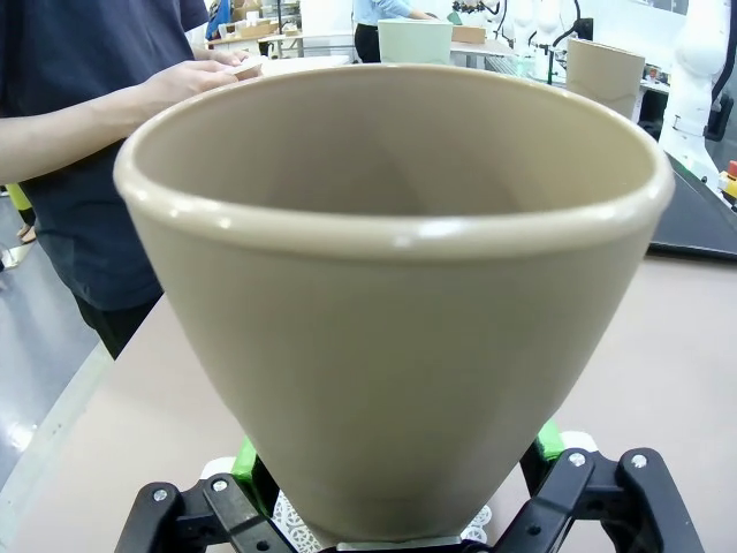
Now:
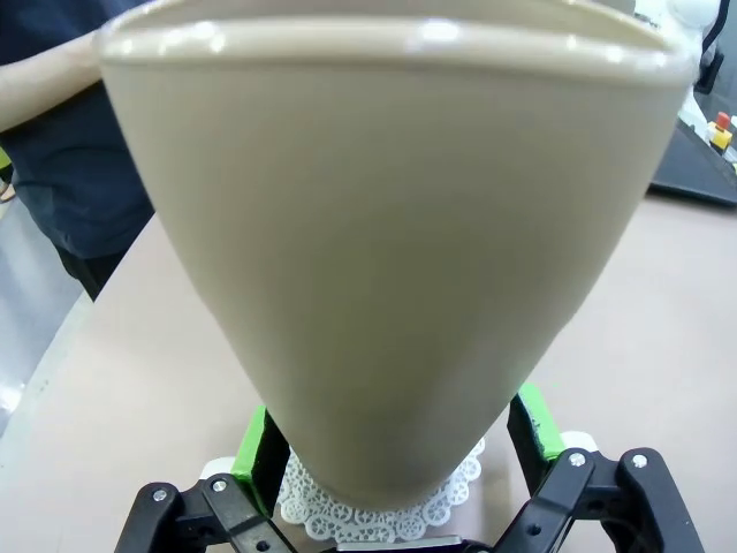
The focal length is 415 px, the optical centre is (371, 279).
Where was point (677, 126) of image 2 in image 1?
[687, 182]
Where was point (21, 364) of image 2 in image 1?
[35, 406]
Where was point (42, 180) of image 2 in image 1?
[63, 230]
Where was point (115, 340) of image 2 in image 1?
[130, 396]
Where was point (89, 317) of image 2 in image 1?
[107, 370]
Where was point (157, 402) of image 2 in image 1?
[168, 459]
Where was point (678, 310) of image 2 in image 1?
[686, 371]
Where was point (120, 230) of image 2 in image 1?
[139, 286]
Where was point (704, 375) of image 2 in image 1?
[710, 434]
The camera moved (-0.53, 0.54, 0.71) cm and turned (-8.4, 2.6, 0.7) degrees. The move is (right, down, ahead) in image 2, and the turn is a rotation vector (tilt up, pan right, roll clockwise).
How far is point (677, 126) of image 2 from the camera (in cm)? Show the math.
In image 1: (687, 182)
Lens distortion: too large to triangulate
Estimated depth ≈ 43.5 cm
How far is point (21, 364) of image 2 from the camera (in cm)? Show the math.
In image 1: (35, 406)
Lens distortion: too large to triangulate
Estimated depth ≈ 108.7 cm
